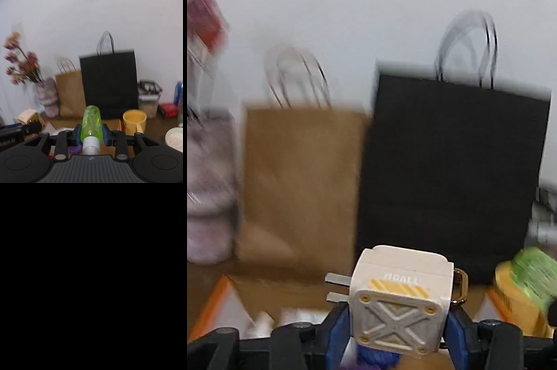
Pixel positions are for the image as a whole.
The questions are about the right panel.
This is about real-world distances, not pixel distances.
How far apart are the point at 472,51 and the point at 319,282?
447 millimetres

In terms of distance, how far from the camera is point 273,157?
54.8cm

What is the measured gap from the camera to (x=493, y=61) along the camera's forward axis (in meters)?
0.537

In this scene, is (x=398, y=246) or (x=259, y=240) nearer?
(x=398, y=246)

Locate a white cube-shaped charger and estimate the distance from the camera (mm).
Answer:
[400,304], 131 mm

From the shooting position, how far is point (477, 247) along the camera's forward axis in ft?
1.647

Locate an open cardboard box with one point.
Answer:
[221,308]

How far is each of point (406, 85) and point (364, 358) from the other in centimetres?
34.7

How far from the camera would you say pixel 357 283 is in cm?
13.5

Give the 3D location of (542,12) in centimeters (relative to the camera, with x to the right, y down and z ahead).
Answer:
(28.5, -31.0, 50.4)

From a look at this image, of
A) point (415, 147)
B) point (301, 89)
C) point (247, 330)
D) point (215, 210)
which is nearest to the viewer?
point (247, 330)

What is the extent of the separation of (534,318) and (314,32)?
0.540m

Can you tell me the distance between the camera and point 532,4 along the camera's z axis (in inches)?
19.79

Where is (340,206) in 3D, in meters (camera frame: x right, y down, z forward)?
(-0.048, 0.033, 0.535)

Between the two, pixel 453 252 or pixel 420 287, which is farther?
pixel 453 252

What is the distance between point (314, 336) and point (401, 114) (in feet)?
1.310

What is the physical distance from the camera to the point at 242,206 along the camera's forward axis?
583 mm

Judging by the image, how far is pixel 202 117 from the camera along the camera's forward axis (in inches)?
20.03

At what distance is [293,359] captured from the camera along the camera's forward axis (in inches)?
3.07
